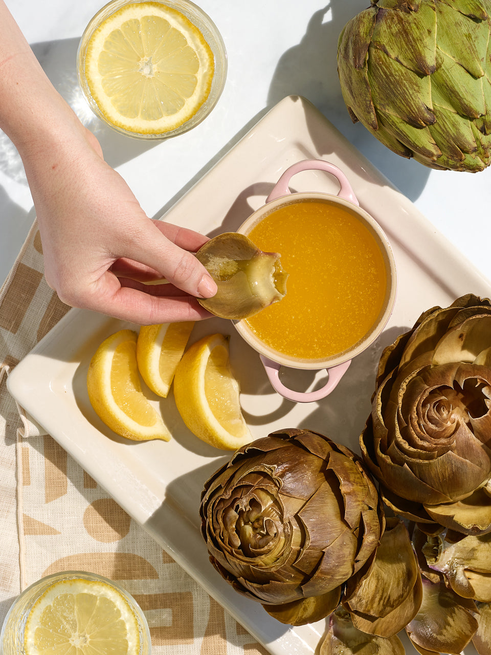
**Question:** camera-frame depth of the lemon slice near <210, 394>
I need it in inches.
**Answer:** about 20.2 inches

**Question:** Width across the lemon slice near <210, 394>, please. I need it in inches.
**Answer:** about 1.5 inches

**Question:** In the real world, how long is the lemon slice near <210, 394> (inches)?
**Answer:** about 2.6 inches

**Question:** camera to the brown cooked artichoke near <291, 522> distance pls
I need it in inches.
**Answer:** about 17.6 inches

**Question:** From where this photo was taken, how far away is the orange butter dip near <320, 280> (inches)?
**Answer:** about 19.7 inches

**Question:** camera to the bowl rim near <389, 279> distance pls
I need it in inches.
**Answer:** about 19.3 inches

